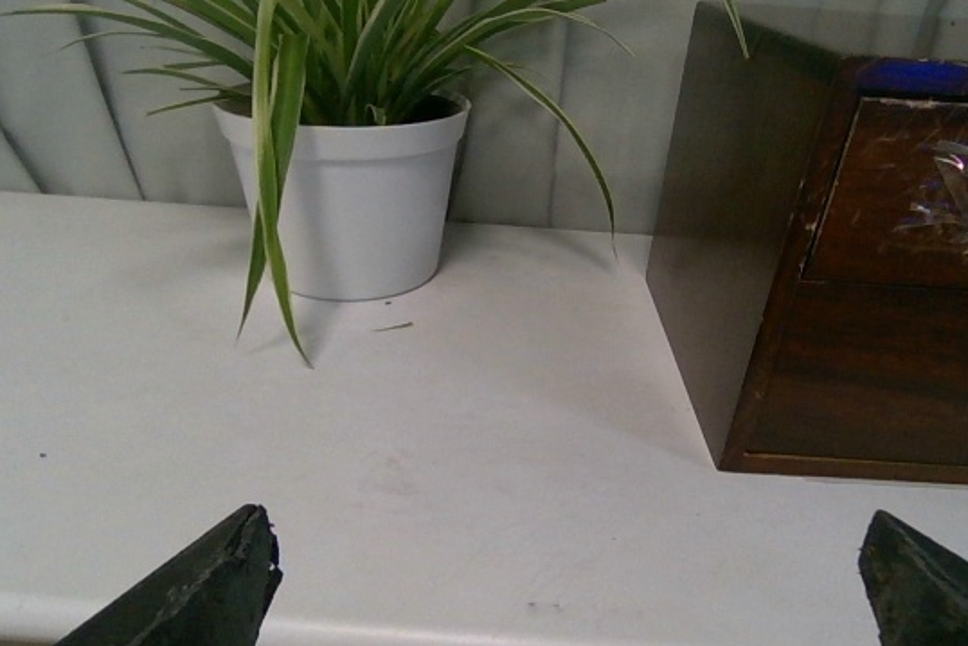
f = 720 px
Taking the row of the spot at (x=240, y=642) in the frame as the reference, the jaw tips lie above it.
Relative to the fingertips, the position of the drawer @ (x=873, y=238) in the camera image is higher.
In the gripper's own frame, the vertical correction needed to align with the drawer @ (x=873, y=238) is 28 millimetres down.
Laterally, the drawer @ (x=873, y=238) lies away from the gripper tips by 162 millimetres right.
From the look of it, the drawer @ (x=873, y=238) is 321 millimetres from the camera.
